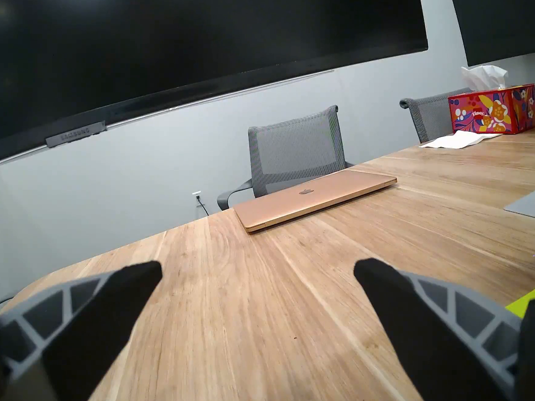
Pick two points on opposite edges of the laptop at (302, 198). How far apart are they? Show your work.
Real size ≈ 30.9 cm
Edges: (240, 219), (378, 174)
Size in pixels = √((378 - 240)² + (219 - 174)²) = 145 px
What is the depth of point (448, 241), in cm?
31.8
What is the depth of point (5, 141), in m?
0.198
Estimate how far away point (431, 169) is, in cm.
59.9
